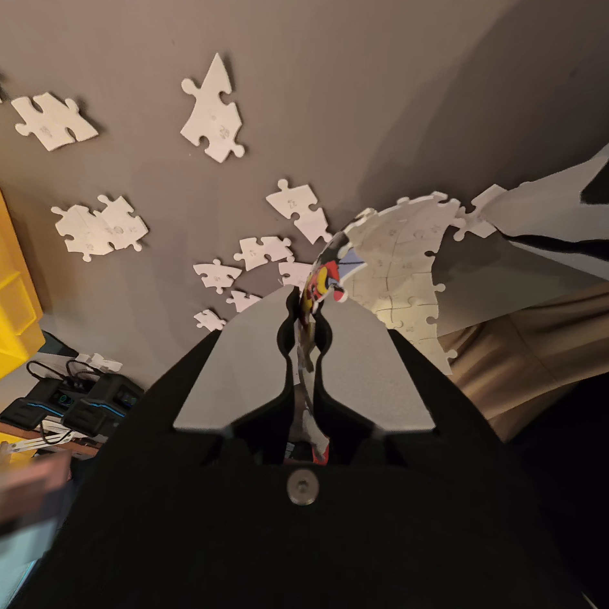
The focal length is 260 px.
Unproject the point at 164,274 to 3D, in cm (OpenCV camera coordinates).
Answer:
(-11.9, -2.5, 22.2)

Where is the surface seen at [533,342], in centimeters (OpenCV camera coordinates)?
(22.9, 3.8, 25.9)

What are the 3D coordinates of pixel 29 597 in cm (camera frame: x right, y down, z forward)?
(-4.2, 4.5, 4.0)

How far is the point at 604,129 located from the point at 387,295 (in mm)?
118

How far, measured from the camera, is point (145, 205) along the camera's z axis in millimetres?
174

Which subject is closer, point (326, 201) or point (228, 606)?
point (228, 606)

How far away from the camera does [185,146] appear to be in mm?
142

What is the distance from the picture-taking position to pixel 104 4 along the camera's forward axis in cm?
10.6

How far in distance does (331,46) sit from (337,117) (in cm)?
2.4

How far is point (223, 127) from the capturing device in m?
0.130

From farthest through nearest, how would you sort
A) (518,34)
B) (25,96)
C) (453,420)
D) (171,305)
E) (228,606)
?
(171,305) > (25,96) > (518,34) > (453,420) > (228,606)

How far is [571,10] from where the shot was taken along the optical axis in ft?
0.292

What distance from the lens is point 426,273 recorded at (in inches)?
6.60

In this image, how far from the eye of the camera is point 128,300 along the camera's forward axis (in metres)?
0.261

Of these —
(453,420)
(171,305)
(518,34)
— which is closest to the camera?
(453,420)

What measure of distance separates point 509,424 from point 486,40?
35.6 centimetres

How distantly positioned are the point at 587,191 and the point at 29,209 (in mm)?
308

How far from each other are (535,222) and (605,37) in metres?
0.065

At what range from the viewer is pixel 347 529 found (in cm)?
4.3

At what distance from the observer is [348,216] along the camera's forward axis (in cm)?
15.7

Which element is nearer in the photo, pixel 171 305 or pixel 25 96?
pixel 25 96

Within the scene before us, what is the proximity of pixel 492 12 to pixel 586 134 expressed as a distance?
65mm
